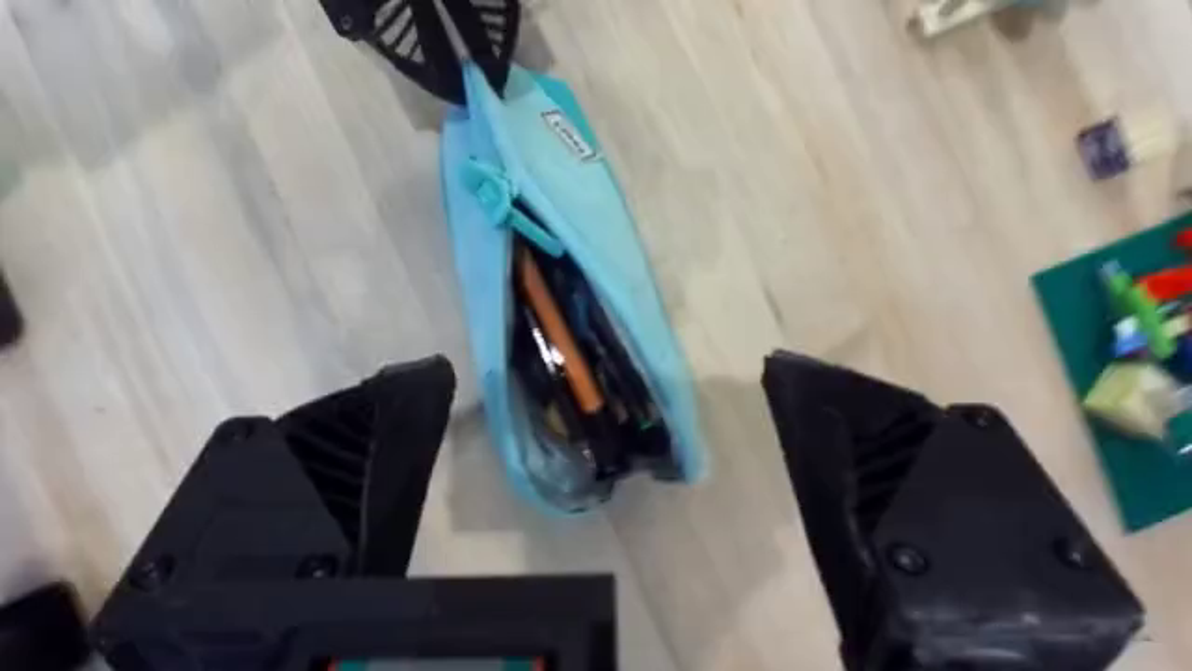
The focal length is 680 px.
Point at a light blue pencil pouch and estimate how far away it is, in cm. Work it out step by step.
Location: (531, 194)
Opposite edges: (465, 301), (645, 258)
Size in pixels = sqrt((645 - 465)^2 + (301 - 258)^2) = 185 px
Actual size ≈ 8.6 cm
Distance = focal length * actual size / size in pixels = 680 * 8.6 / 185 = 31.6 cm
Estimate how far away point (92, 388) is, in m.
0.366
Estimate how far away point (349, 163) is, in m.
0.382
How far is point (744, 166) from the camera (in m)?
0.395
